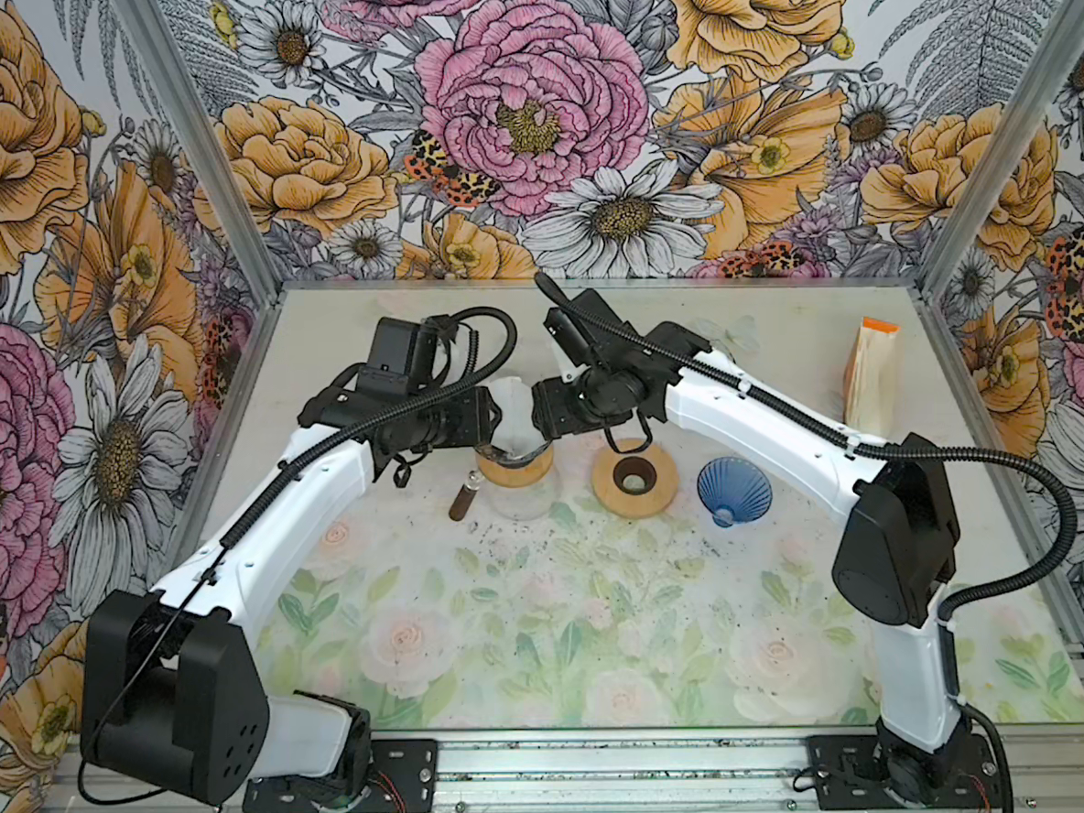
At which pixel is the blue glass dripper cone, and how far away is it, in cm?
(730, 501), 95.0 cm
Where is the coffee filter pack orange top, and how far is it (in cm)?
(867, 386), 100.3 cm
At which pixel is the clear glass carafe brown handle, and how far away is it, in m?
(513, 494), 0.966 m
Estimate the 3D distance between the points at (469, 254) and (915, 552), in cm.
90.3
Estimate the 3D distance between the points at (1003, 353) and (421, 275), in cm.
98.0
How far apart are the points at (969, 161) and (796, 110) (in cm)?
30.6
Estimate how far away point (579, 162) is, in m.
1.086
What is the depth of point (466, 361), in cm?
71.1
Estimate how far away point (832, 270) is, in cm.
127.8
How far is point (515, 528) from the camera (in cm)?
94.2
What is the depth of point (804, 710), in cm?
80.7
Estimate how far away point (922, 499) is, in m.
0.521
